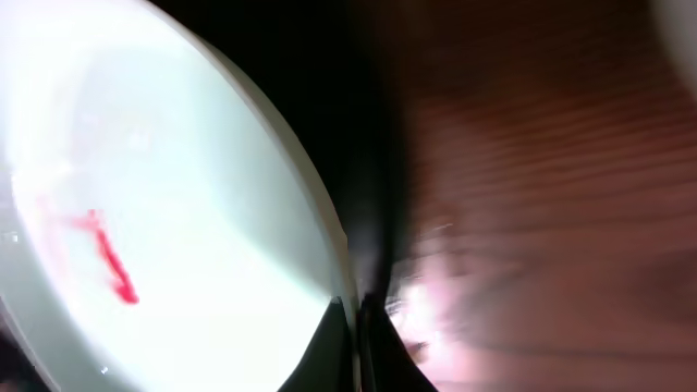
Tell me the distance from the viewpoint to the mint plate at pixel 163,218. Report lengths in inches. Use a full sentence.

The camera is separated from the mint plate at pixel 163,218 by 5.0 inches.

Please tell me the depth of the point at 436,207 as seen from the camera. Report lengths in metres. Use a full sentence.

The depth of the point at 436,207 is 0.174 metres.

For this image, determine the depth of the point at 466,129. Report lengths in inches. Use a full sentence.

The range from the camera to the point at 466,129 is 6.4 inches.

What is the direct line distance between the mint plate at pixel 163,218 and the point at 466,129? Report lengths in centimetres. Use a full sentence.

The distance of the mint plate at pixel 163,218 from the point at 466,129 is about 13.2 centimetres.

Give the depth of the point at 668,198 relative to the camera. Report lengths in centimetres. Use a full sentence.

The point at 668,198 sits 14.7 centimetres from the camera.

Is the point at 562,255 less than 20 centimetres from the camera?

yep

